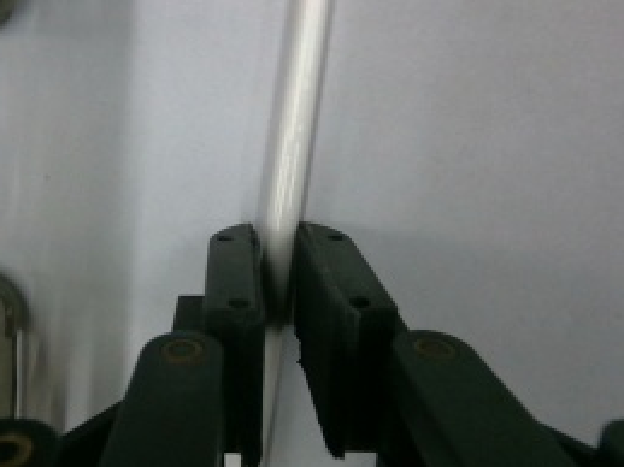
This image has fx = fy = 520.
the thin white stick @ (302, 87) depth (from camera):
10.4 cm
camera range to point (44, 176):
10.5 cm
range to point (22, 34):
10.0 cm
